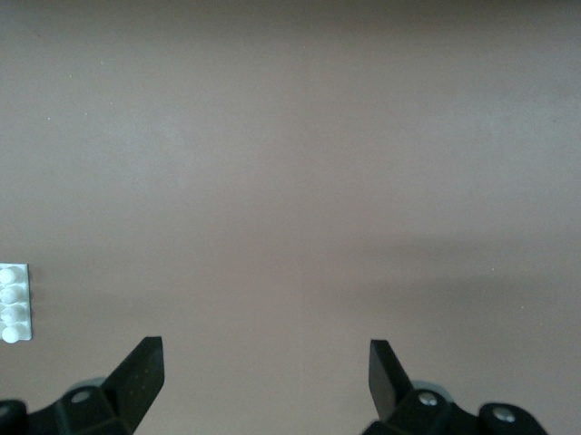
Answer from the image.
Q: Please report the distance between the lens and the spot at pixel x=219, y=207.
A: 54.6 cm.
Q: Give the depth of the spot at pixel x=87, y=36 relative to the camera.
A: 52.5 cm.
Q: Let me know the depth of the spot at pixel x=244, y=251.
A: 55.1 cm.
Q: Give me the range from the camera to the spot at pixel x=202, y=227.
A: 54.9 cm.
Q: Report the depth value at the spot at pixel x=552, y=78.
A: 51.4 cm.
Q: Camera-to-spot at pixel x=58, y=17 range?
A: 52.4 cm.
